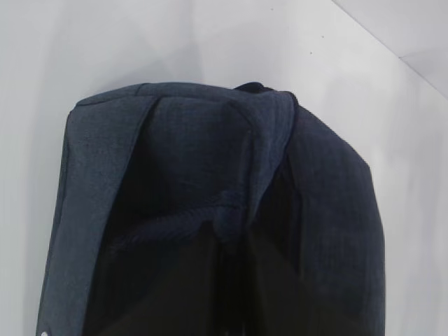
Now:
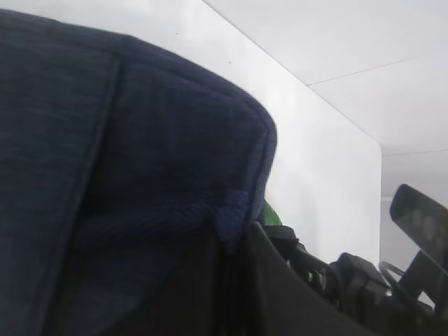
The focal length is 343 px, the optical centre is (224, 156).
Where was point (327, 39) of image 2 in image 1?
[437, 10]
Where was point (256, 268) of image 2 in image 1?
on the gripper
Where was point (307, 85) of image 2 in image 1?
[402, 60]
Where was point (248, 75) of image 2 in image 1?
[343, 53]
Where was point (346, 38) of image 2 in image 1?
out of view
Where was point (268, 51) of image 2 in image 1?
[364, 24]
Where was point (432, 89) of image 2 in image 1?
out of view
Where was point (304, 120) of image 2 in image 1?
[397, 99]
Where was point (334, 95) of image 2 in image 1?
[431, 70]
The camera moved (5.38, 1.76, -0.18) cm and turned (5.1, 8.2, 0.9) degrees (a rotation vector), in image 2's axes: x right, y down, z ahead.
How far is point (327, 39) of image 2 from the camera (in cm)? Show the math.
Same point in image 1: (437, 10)
Lens distortion: small
Without the rotation = (437, 10) rotated by (-5.1, -8.2, -0.9) degrees = (367, 51)
Disparity in x = 367 - 327 = 40 px
Pixels from centre = 367 - 224 = 143 px
Depth = (focal length * move right - pixels from centre * move ahead) / disparity = (343 * 5.38 - 143 * (-0.18)) / 40 = (1845.34 - (-25.74)) / 40 = 1871.08 / 40 = 46.8 cm
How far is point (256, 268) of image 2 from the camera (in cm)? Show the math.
Same point in image 1: it moves with the camera, so can't triangulate
Estimated depth ≈ 8.8 cm
